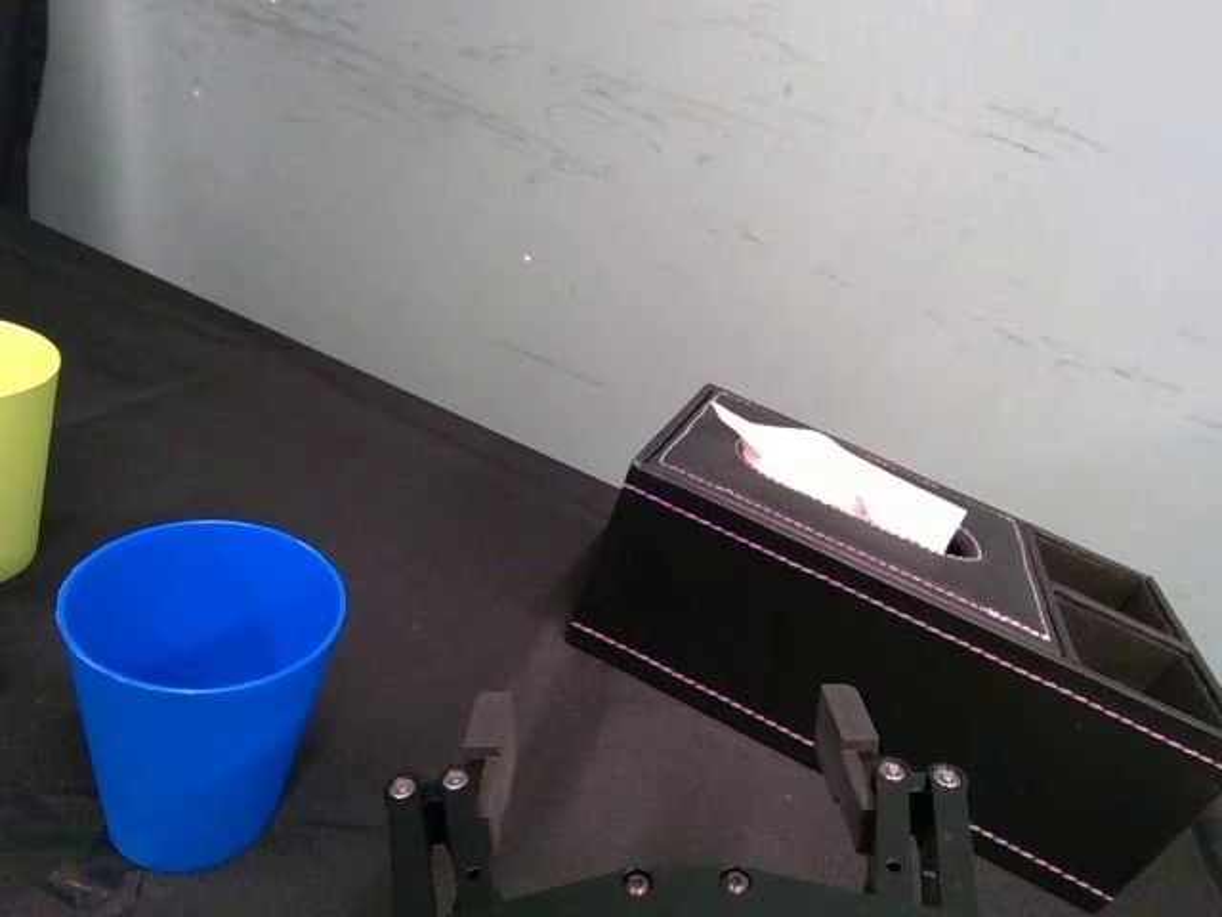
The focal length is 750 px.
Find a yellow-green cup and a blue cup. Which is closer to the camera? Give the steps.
Yellow-green cup: at (27, 354), depth ≈ 26.1 cm
Blue cup: at (201, 625), depth ≈ 22.0 cm
Compare the depths: 22.0 < 26.1
Answer: blue cup
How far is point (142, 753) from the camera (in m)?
0.172
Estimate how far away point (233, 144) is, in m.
0.780
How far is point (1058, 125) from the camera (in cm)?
53.9
